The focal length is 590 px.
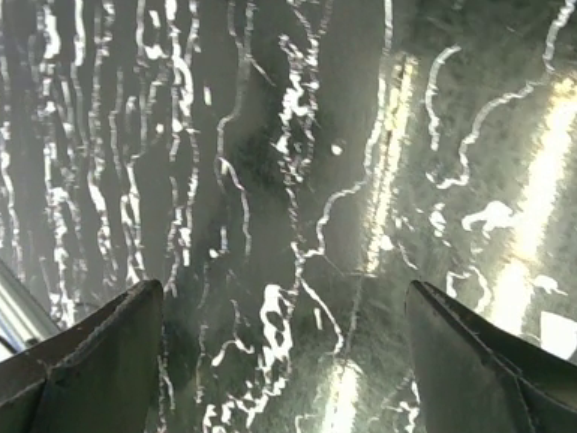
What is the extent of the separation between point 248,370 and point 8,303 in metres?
0.482

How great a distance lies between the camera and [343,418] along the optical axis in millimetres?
303

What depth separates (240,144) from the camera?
1.062 feet

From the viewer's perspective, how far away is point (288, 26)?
280 millimetres

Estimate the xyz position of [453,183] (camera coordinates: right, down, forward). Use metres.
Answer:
(0.065, -0.013, 0.230)

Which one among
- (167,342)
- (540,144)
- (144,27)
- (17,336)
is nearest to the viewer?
(540,144)

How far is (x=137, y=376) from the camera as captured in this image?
126mm

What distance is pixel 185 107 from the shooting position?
357 mm

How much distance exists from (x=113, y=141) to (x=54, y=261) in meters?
0.199

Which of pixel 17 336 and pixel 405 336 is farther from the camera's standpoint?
pixel 17 336

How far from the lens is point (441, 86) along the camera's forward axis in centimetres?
22.6

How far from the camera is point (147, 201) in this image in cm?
41.3

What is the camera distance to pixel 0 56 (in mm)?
577

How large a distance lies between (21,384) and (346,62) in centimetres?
20.8

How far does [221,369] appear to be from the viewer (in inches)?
15.06

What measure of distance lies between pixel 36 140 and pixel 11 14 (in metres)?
0.117

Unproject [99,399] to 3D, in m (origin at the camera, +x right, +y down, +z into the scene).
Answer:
(-0.033, 0.032, 0.102)

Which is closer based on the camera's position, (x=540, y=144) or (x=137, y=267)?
(x=540, y=144)

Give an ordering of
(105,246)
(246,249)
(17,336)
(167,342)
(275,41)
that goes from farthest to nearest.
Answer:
(17,336), (105,246), (167,342), (246,249), (275,41)

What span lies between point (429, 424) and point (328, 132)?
0.550 feet

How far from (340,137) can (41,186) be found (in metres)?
0.395

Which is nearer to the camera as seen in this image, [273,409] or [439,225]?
[439,225]

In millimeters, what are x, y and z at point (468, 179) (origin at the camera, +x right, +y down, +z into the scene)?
(69, -14, 225)
